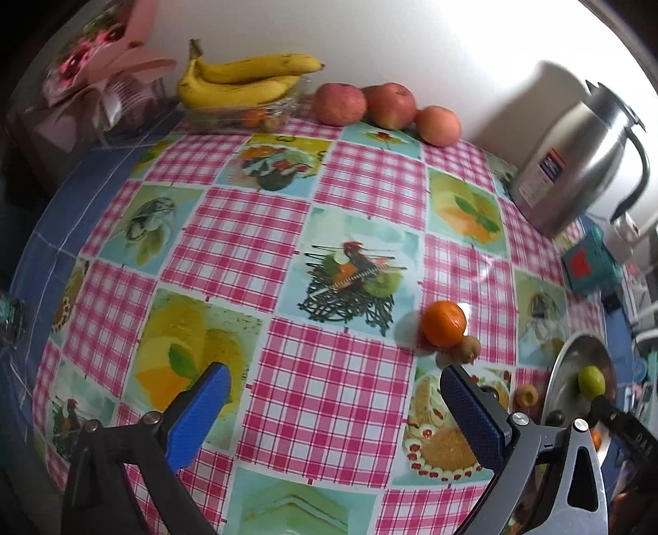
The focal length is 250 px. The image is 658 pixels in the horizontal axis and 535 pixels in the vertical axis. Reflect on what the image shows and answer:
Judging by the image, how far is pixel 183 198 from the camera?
0.241 meters

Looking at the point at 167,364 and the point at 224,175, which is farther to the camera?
the point at 224,175

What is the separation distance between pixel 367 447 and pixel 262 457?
0.267 feet

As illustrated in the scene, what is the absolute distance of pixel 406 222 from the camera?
0.252 m

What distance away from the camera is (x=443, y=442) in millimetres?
172

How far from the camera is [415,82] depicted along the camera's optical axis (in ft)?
0.926

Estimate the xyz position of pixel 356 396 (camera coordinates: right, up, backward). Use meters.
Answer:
(0.018, -0.083, -0.184)

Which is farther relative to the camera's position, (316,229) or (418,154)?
(418,154)

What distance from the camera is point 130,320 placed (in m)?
0.184

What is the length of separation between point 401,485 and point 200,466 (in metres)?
0.163

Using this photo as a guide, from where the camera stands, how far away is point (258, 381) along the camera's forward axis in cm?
18.2

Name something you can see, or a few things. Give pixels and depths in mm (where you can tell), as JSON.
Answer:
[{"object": "steel thermos", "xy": [576, 165]}, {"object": "yellow-brown fruit", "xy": [527, 396], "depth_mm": 174}, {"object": "small brown fruit", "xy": [466, 349], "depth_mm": 183}]

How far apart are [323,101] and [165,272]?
0.293 m

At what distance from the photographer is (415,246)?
24.3cm

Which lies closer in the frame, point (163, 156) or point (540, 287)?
point (540, 287)

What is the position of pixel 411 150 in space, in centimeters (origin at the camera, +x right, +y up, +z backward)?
(11.1, 19.9, -30.8)

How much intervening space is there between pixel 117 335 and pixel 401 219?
1.034 ft

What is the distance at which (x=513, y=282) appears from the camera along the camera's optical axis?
0.240 metres
